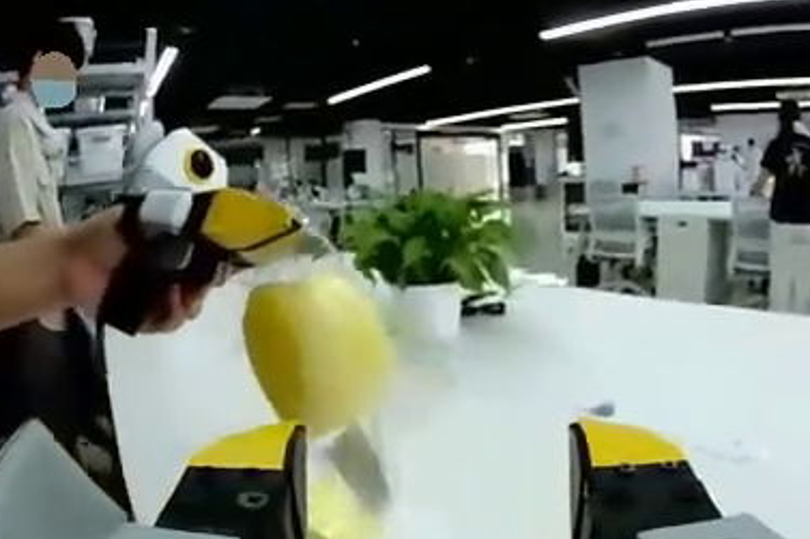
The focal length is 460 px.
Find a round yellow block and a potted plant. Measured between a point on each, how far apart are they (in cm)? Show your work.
Round yellow block: at (319, 348), depth ≈ 17.8 cm
Potted plant: at (439, 245), depth ≈ 87.0 cm
Gap in the image plane ≈ 5.7 cm
Depth gap = 87.0 - 17.8 = 69.2 cm
Total distance = √(gap in the image plane² + depth gap²) = √(5.7² + 69.2²) = 69.4 cm
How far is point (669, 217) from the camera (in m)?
2.919
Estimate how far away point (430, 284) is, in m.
0.899
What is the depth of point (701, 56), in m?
4.976
